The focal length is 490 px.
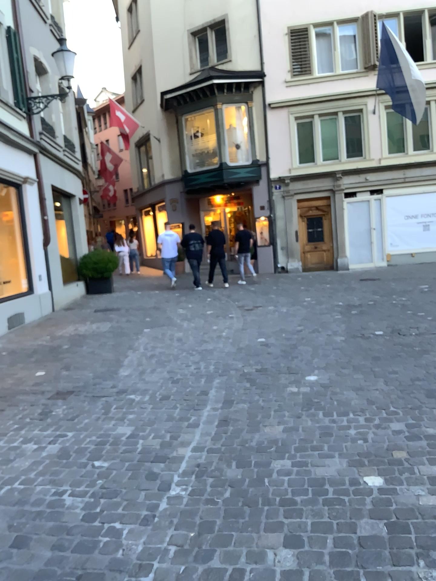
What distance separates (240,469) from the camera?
2643mm

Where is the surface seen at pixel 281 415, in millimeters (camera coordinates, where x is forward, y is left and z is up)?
(3363, -444, -903)

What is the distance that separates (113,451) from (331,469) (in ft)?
4.35

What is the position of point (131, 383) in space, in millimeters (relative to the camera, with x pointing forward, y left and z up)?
(4406, 769, -897)

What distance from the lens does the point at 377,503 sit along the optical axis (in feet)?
7.18

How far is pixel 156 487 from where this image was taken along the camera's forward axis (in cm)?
255

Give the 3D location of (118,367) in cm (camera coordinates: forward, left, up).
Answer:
(497, 100, -85)

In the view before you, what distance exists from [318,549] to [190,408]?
73.0 inches

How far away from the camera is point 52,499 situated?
2516mm

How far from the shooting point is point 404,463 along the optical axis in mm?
2520

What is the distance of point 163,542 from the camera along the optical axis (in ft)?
6.86

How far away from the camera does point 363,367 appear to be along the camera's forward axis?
4199 mm

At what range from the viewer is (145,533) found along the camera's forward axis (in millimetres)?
2170

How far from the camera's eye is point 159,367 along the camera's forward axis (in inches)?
193

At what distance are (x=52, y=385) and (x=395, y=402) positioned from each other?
9.64 ft

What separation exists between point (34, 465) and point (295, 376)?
7.22 feet

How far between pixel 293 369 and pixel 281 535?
243 cm
